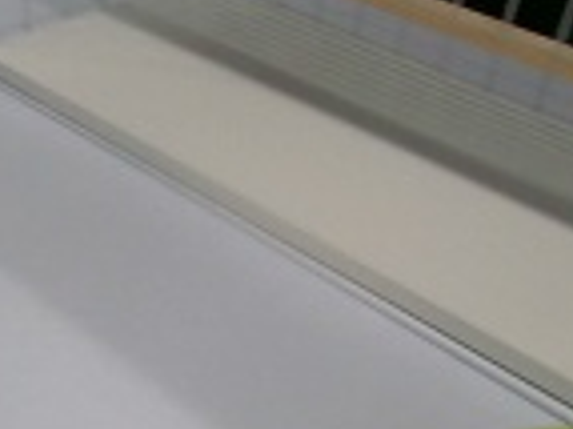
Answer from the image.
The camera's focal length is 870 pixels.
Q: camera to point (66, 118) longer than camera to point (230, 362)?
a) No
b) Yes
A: b
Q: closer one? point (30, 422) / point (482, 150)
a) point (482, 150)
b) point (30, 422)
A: b
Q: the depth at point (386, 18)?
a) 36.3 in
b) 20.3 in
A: b
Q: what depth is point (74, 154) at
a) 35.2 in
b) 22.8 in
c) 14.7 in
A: c
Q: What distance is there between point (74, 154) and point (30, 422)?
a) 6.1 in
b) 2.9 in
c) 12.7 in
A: a
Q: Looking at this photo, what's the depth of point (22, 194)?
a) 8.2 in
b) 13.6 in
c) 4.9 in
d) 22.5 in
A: b
